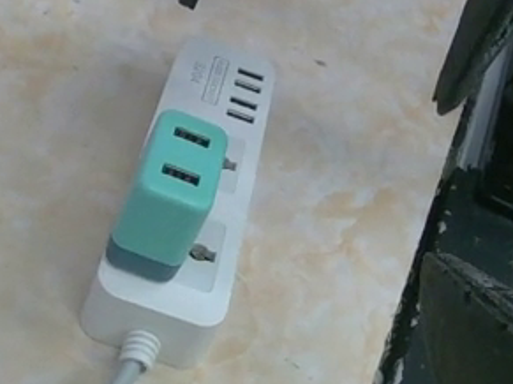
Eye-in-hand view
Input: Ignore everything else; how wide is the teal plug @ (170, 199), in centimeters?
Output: Around 2.5 centimeters.
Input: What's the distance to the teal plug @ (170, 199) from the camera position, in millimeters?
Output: Around 238 millimeters.
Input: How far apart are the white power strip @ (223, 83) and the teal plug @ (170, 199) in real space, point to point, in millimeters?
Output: Around 126 millimeters.
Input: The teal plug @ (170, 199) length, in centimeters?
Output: Around 5.6 centimeters.
